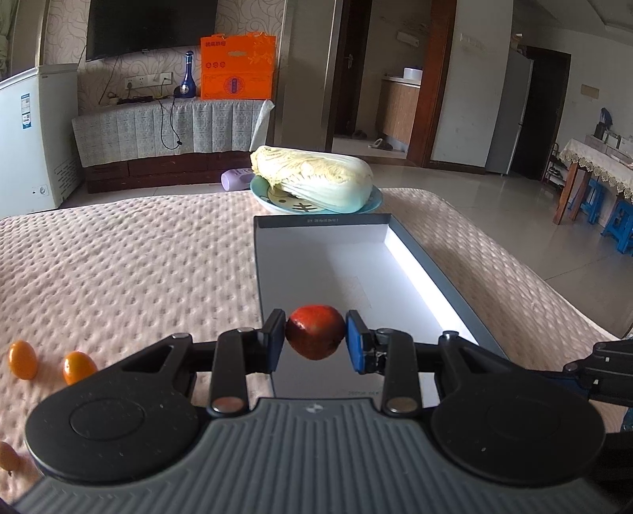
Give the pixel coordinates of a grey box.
(435, 273)
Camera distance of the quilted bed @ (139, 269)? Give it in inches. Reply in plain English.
Depth: 11.5 inches.
